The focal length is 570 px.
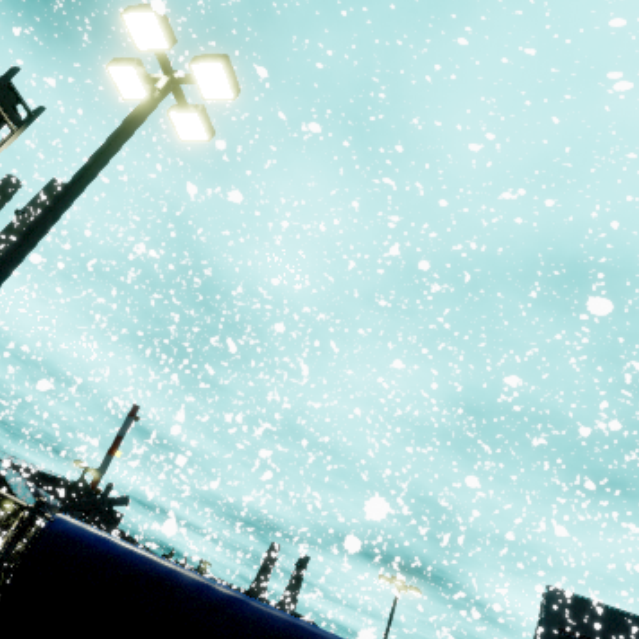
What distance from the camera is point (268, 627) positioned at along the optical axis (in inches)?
134

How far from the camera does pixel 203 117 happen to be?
386 inches

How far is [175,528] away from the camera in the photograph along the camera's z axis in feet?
22.3

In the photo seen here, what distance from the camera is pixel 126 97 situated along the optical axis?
32.8ft

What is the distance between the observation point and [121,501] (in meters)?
15.4

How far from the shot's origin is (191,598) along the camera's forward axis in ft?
11.7

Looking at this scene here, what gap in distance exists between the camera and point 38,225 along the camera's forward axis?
7.44 m

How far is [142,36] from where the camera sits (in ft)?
28.7

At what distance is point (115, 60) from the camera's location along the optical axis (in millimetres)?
9524

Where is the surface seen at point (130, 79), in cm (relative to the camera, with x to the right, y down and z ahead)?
(-333, -422, 959)
